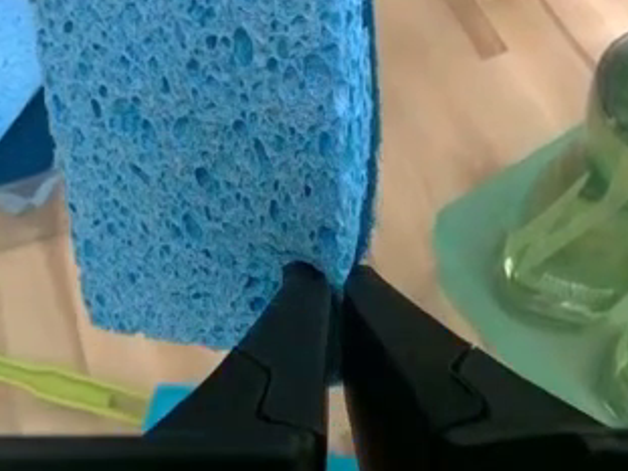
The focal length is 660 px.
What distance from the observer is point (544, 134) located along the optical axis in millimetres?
455

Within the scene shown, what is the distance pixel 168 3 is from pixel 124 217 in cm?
4.2

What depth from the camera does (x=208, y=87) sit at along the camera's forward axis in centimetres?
10.7

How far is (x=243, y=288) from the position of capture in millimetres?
121

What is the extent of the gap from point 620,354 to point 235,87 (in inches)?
11.81

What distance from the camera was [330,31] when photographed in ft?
0.32

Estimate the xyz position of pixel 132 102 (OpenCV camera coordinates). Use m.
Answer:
(-0.032, -0.024, 0.113)

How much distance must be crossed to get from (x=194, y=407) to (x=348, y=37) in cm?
6.0

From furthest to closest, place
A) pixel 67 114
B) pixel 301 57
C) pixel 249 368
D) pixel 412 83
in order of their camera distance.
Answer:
1. pixel 412 83
2. pixel 67 114
3. pixel 301 57
4. pixel 249 368

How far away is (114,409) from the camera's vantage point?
39.1 centimetres

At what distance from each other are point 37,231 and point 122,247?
343mm

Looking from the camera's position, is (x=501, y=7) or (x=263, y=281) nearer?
(x=263, y=281)

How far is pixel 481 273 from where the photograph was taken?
0.38 metres

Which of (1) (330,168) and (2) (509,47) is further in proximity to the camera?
(2) (509,47)

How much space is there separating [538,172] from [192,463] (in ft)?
1.07

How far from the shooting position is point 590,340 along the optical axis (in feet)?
1.21

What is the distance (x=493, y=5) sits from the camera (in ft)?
1.65

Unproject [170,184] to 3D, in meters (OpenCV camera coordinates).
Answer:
(-0.026, -0.009, 0.118)

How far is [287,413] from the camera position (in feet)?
0.21

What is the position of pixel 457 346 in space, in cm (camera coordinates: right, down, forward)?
(1.6, 1.3, 7.8)

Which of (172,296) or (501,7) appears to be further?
(501,7)

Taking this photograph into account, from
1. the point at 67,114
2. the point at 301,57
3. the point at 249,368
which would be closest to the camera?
the point at 249,368

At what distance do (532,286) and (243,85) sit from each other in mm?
285
